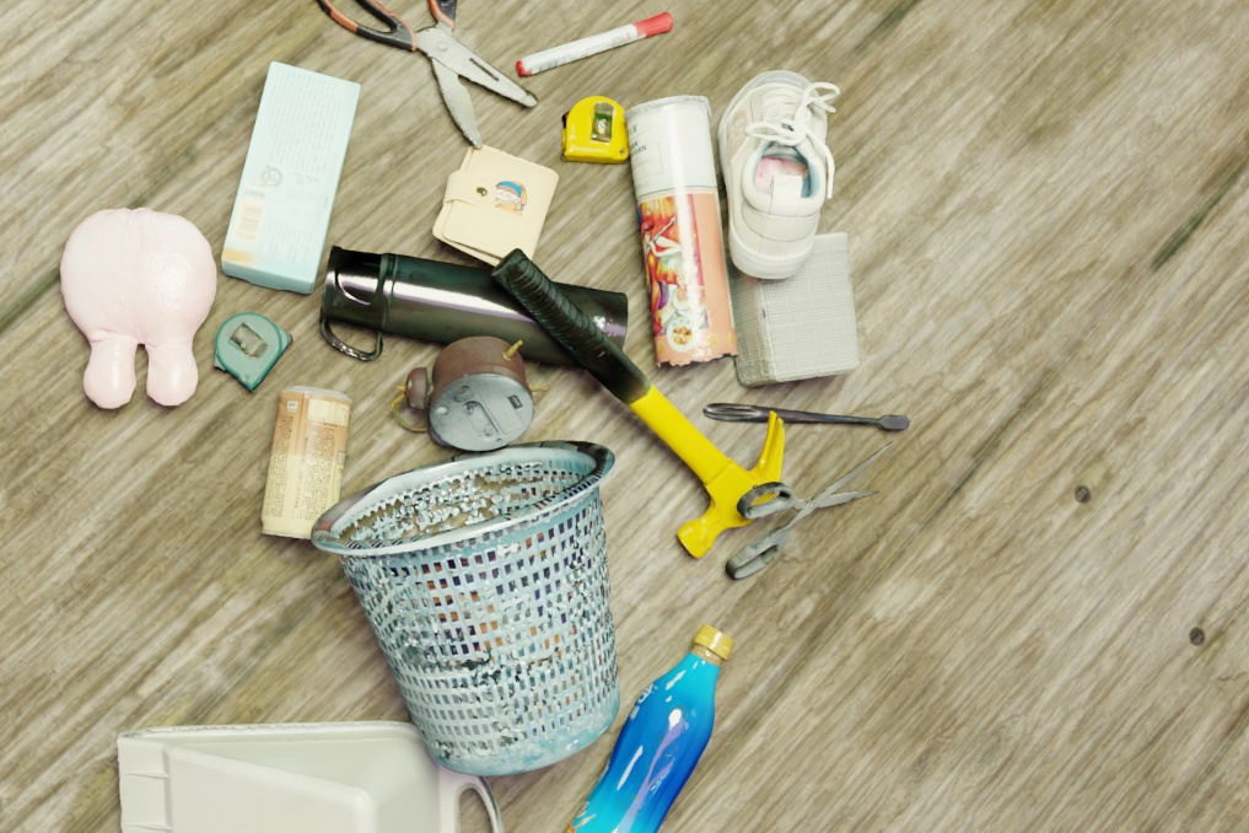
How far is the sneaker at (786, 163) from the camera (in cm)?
90.4
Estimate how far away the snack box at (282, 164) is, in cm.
91.1
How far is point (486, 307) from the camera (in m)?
0.885
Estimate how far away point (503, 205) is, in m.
0.912
